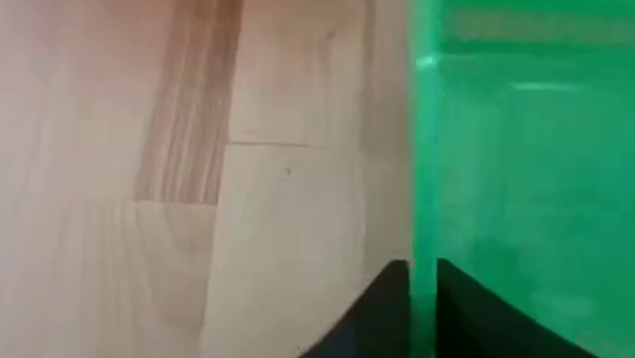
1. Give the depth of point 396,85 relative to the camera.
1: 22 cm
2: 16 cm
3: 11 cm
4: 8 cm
2
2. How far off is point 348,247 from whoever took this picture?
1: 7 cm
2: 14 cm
2
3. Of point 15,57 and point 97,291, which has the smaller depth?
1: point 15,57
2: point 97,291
2
